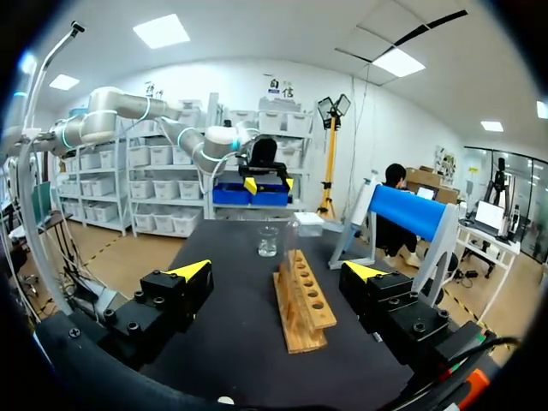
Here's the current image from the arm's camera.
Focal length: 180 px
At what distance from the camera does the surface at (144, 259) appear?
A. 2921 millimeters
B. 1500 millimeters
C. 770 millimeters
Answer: B
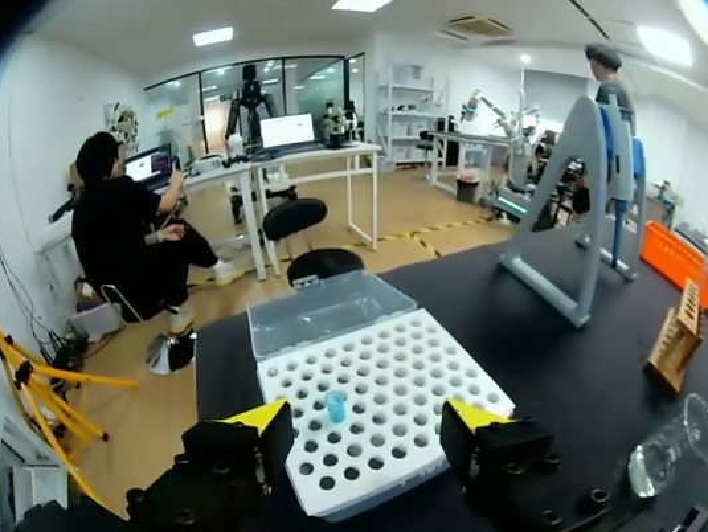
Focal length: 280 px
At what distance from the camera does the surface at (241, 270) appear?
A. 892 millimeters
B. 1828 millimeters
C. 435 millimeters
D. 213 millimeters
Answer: B
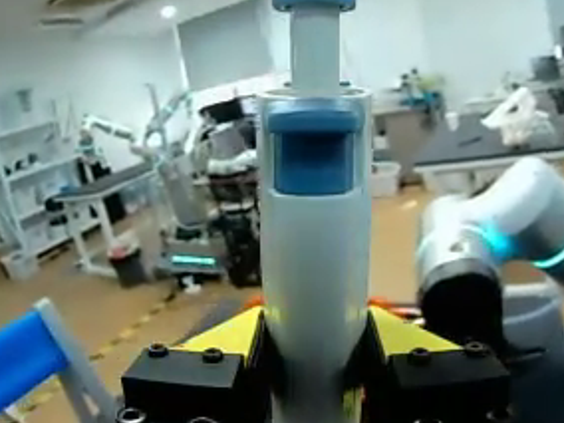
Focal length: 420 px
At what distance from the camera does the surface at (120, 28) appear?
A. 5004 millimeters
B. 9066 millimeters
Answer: A
